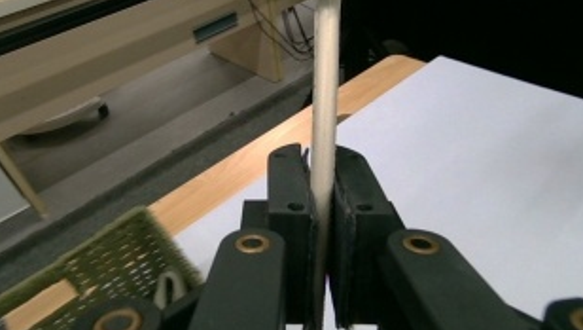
* **the spot at (398,50) distance from viewpoint:** 5.4 feet
* **camera proximity the spot at (353,42) vs the spot at (70,232):** The spot at (70,232)
* **lens-to-spot at (455,107) distance:** 2.2 feet
* **the spot at (127,0) vs the spot at (161,171) farther:** The spot at (161,171)
* **viewer distance to the spot at (371,109):** 2.2 feet
* **the spot at (398,50) ↔ the spot at (161,171) distance:** 3.4 feet
